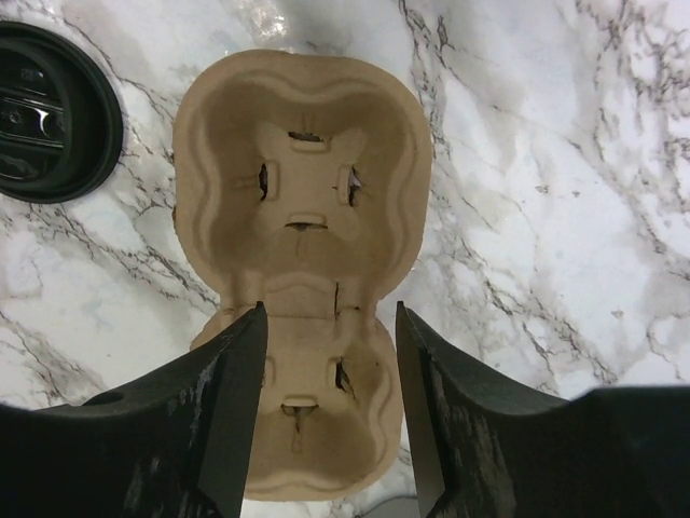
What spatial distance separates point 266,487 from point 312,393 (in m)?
0.056

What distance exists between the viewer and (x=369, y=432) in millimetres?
215

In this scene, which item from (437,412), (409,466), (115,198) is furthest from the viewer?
(409,466)

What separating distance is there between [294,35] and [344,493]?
0.242 m

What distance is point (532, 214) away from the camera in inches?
9.99

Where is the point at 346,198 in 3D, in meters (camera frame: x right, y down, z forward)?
(-0.001, -0.032, 0.216)

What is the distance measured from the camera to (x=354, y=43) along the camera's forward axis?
0.724 feet

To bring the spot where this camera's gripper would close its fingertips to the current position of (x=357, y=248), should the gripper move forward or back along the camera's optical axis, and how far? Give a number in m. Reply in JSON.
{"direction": "forward", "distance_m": 0.062}

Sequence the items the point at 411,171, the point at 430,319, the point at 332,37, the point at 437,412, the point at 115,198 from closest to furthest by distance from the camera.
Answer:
the point at 437,412 < the point at 411,171 < the point at 332,37 < the point at 115,198 < the point at 430,319

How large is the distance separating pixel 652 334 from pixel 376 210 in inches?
8.84

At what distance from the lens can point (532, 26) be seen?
22.2 cm

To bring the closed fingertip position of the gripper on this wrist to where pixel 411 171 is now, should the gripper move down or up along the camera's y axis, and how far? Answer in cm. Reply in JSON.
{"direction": "up", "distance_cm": 5.7}

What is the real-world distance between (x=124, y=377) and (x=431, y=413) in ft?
0.827

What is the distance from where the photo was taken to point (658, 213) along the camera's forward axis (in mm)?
257

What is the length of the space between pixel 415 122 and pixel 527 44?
10.7 cm

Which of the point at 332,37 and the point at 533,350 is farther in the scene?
the point at 533,350

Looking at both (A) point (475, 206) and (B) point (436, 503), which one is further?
(A) point (475, 206)

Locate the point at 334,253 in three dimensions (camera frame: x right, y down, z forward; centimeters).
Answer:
(-0.7, -0.4, 21.2)

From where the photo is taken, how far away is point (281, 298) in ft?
0.630

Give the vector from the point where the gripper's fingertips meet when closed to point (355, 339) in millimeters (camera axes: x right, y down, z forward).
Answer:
(10, 18, 57)

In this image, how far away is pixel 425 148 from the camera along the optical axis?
6.85 inches

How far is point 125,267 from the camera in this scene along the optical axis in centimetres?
25.2

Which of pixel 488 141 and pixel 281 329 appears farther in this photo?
pixel 488 141

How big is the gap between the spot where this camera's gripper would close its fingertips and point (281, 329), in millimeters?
53

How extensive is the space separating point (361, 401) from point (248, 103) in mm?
154

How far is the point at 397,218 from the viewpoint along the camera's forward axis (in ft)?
0.598

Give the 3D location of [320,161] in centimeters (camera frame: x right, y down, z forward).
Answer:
(-1.4, -5.0, 21.3)
